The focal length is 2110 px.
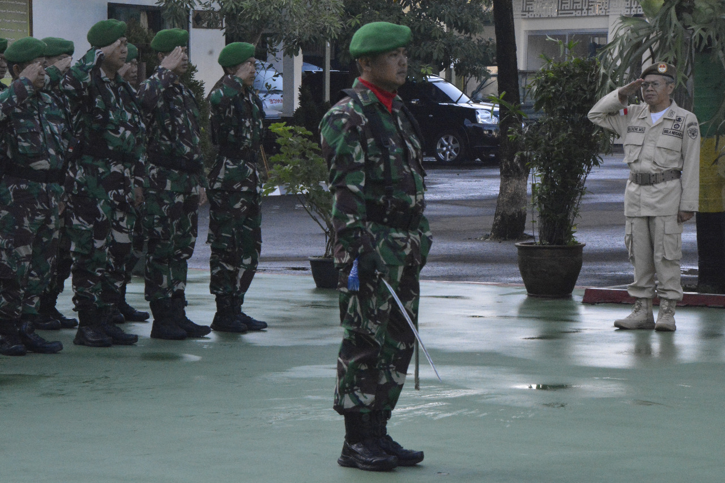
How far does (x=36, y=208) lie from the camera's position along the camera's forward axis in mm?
13138

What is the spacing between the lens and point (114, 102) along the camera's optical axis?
1388cm

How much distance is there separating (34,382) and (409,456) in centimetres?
393

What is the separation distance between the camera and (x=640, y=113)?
15505 millimetres

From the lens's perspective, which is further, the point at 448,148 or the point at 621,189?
the point at 448,148

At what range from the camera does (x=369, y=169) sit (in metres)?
8.51

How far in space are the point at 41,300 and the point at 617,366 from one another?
17.1ft

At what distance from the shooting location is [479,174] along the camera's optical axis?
4986 centimetres

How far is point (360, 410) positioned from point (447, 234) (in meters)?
21.9

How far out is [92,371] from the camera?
12624mm

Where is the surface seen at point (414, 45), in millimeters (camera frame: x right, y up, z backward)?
(1401, 5256, -56316)

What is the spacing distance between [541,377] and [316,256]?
979 cm

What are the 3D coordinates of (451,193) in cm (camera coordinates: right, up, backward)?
(174, 94, -4143)

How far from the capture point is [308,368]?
12718 millimetres

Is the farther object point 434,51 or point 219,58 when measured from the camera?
point 434,51

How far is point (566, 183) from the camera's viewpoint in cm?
1917

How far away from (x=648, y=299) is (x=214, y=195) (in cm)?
339

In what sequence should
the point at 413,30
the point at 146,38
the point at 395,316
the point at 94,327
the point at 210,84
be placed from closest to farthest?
the point at 395,316, the point at 94,327, the point at 146,38, the point at 210,84, the point at 413,30

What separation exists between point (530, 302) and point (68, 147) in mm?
6184

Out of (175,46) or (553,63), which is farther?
(553,63)

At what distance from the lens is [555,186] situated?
19.3 meters

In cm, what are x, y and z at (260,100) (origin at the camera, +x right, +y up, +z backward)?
(-76, 105, -1572)

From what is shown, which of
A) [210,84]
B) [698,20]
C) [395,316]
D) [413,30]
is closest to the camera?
[395,316]
